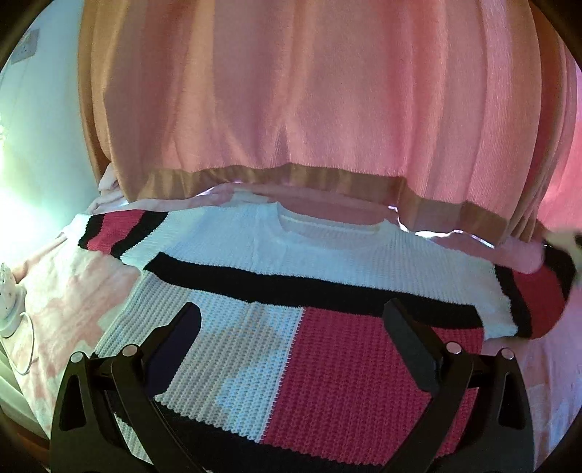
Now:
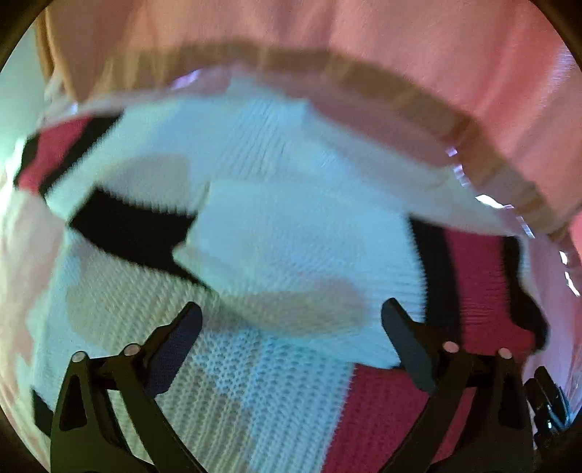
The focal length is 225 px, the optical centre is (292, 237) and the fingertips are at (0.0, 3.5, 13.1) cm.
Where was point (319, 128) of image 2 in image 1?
[285, 220]
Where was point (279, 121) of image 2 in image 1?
[261, 219]
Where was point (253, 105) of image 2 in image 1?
[246, 210]
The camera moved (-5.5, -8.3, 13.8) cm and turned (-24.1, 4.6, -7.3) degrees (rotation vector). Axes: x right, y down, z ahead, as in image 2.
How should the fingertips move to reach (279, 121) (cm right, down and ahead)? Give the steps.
Match in image 1: (261, 219)
Lens distortion: large, but it has little effect on this depth
Without the rotation = (261, 219) rotated by (24.1, -4.6, 7.3) degrees = (246, 107)
Disparity in x = 246 - 279 = -33 px
Pixels from centre = 246 - 292 = -46 px
Depth = (focal length × move right - pixels from centre × move ahead) / disparity = (225 × (-5.5) - (-46) × 13.8) / (-33) = (-1237.5 - (-634.8)) / (-33) = -602.7 / (-33) = 18.3 cm
Right of the camera ≈ -1.2 cm
Down from the camera ≈ -10.4 cm
Offset = (right, down, depth) - fingertips = (-1.2, -10.4, 18.3) - (0.0, 3.5, 13.1) = (-1.2, -13.9, 5.2) cm
Would the fingertips close on that exact spot? no
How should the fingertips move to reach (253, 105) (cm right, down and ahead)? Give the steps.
Match in image 1: (246, 210)
Lens distortion: too large to triangulate
Depth ≈ 19.3 cm
Right of the camera ≈ -3.9 cm
Down from the camera ≈ -13.1 cm
Offset = (right, down, depth) - fingertips = (-3.9, -13.1, 19.3) - (0.0, 3.5, 13.1) = (-3.9, -16.6, 6.2) cm
Would the fingertips close on that exact spot? no
